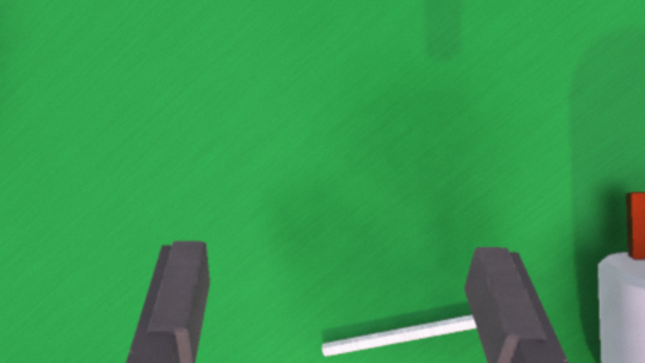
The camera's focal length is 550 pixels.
Which one's nearer, pixel x=626, y=256 or pixel x=54, y=53?
Answer: Pixel x=626, y=256.
Find the distance between pixel x=608, y=18 and pixel x=54, y=53. Report lengths in m.
Answer: About 0.175 m.
Camera-to-pixel x=320, y=77 range? Report lengths in m.
Answer: About 0.170 m.
What is the direct line distance between pixel x=483, y=160 and pixel x=236, y=76? Report lengths in m.
Answer: About 0.080 m.
I'd like the distance from the camera to pixel x=483, y=160. Report lengths in m.
Answer: About 0.163 m.
Give the depth of pixel x=608, y=18 relative to the camera. Report lengths in m.
Answer: About 0.155 m.
Work out how far pixel x=320, y=77 is from pixel x=620, y=146. Report lengths in m.
Answer: About 0.088 m.
